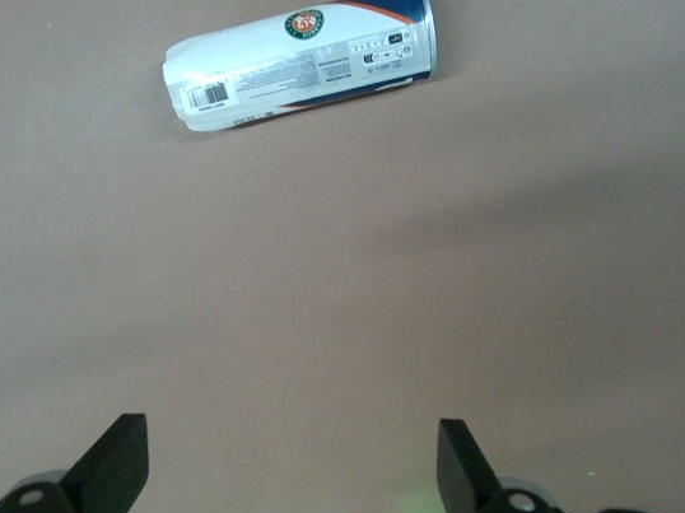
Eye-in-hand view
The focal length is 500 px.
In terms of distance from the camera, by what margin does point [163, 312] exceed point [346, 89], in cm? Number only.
12.1
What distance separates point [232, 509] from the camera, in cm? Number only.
59.4
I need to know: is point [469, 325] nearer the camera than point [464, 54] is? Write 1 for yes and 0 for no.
0
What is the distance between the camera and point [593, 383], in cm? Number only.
54.0
